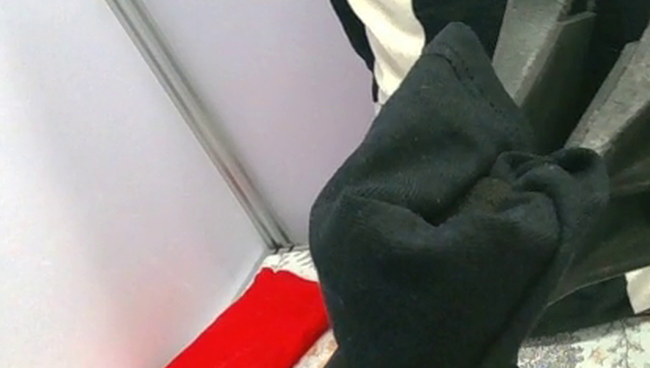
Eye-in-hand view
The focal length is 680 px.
How far into the scene is pixel (522, 203), counting from the camera? In centimeters, please. Digits only.
10.2

Pixel (441, 269) is how far from the camera? In centimeters, please. Digits only.
9.0

I'd like the distance from the camera to pixel (245, 206). In centimeters, please. Digits only.
111.7

Which one's nearer, pixel (294, 360) or pixel (463, 88)?
pixel (463, 88)

